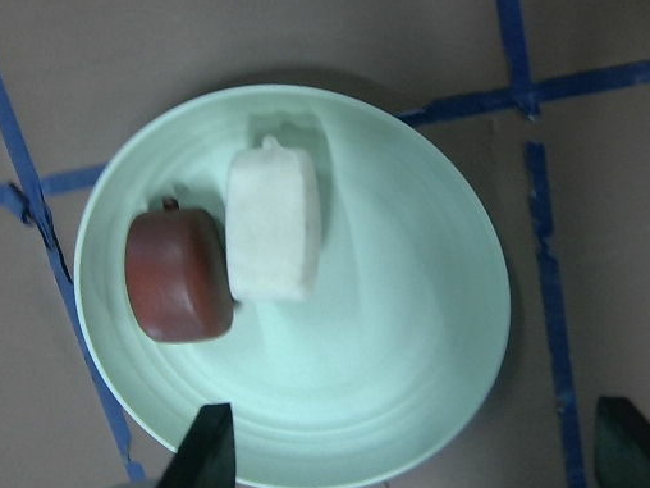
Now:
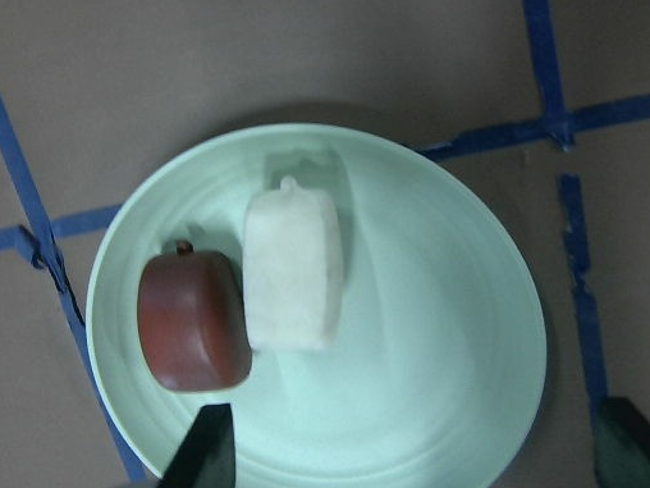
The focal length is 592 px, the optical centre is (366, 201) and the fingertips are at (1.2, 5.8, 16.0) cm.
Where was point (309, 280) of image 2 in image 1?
[288, 233]
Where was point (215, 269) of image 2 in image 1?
[199, 226]
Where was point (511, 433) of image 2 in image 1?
[476, 387]
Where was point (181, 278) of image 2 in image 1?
[166, 234]
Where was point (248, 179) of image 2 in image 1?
[232, 139]
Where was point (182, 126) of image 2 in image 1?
[170, 87]
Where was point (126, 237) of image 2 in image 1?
[113, 194]
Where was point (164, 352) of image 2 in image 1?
[150, 305]
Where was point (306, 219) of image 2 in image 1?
[286, 176]
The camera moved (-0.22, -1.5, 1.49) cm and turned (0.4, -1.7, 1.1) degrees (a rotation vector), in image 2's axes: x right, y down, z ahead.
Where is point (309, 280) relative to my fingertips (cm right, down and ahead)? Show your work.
Same point in image 1: (288, 233)
Lens distortion: small
Without the rotation = (288, 233) rotated by (-0.4, 1.7, -1.1) degrees = (306, 238)
Disparity in y = 238 - 280 = -42 px
Pixels from centre = 238 - 201 = 37 px
Depth = (focal length × move down - pixels from centre × move ahead) / disparity = (592 × (-1.5) - 37 × 1.49) / (-42) = (-888 - 55.13) / (-42) = -943.13 / (-42) = 22.5 cm
Right of the camera = (x - centre x) × depth / focal length = (309 - 366) × 22.5 / 592 = -2.2 cm
Down from the camera = (y - centre y) × depth / focal length = (280 - 201) × 22.5 / 592 = 3.0 cm
From the fingertips = (right, down, depth) - fingertips = (-2.2, 3.0, 22.5) - (1.2, 5.8, 16.0) = (-3.4, -2.8, 6.5) cm
Would the fingertips close on that exact spot? no
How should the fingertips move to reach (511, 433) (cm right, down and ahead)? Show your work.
Same point in image 1: (476, 387)
Lens distortion: small
Without the rotation = (476, 387) rotated by (-0.4, 1.7, -1.1) degrees = (498, 390)
Disparity in y = 390 - 433 = -43 px
Pixels from centre = 390 - 201 = 189 px
Depth = (focal length × move down - pixels from centre × move ahead) / disparity = (592 × (-1.5) - 189 × 1.49) / (-43) = (-888 - 281.61) / (-43) = -1169.61 / (-43) = 27.2 cm
Right of the camera = (x - centre x) × depth / focal length = (511 - 366) × 27.2 / 592 = 6.7 cm
Down from the camera = (y - centre y) × depth / focal length = (433 - 201) × 27.2 / 592 = 10.7 cm
From the fingertips = (right, down, depth) - fingertips = (6.7, 10.7, 27.2) - (1.2, 5.8, 16.0) = (5.5, 4.9, 11.2) cm
Would the fingertips close on that exact spot? no
